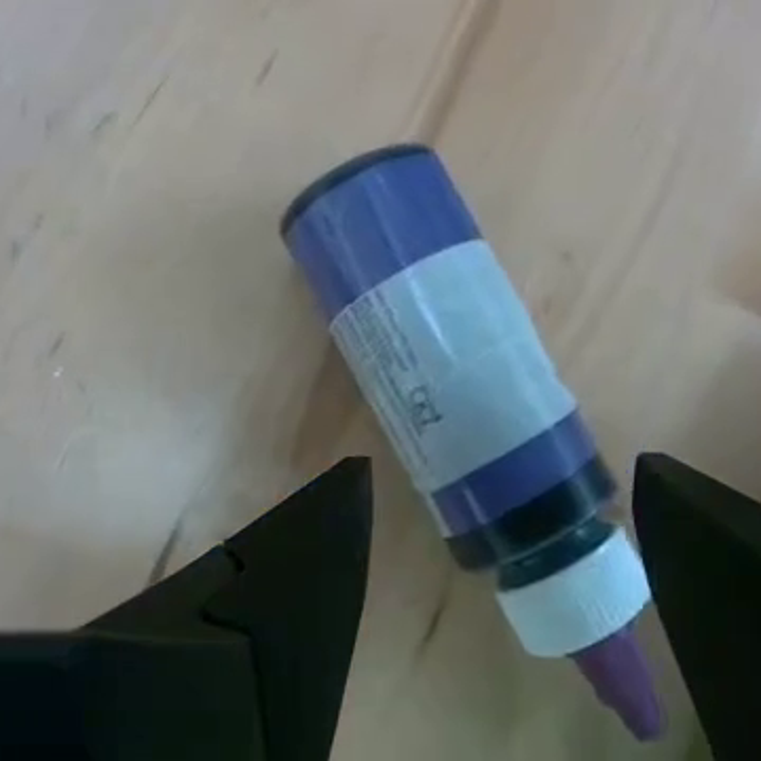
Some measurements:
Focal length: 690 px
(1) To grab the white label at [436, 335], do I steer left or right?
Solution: left
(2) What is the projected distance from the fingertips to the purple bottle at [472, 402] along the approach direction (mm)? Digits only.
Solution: 14
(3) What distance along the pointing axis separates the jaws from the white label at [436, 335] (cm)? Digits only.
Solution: 2
